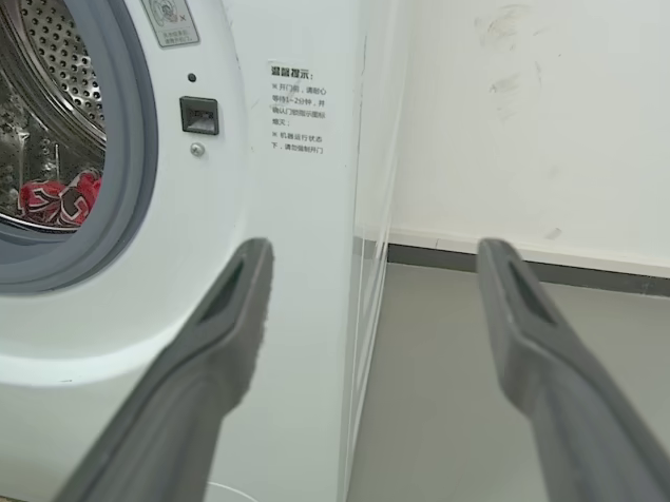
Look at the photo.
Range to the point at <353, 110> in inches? I'd estimate 11.0 inches.
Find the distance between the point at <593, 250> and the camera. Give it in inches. It's 37.6 inches away.
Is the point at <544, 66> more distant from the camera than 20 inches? yes
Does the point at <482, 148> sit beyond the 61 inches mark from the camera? no
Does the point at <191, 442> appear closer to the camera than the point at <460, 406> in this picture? yes
